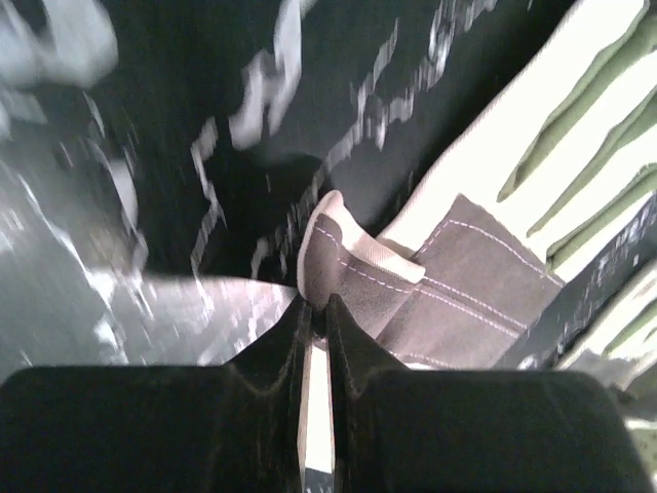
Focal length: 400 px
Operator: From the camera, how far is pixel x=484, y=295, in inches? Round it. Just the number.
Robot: 8
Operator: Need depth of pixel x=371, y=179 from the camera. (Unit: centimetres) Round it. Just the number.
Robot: 14
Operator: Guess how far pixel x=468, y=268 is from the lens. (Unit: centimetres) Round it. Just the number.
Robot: 18
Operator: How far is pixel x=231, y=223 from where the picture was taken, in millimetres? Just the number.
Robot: 131
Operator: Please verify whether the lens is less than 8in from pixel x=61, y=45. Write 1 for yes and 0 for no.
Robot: 1
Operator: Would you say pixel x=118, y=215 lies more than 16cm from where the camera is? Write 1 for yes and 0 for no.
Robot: 0
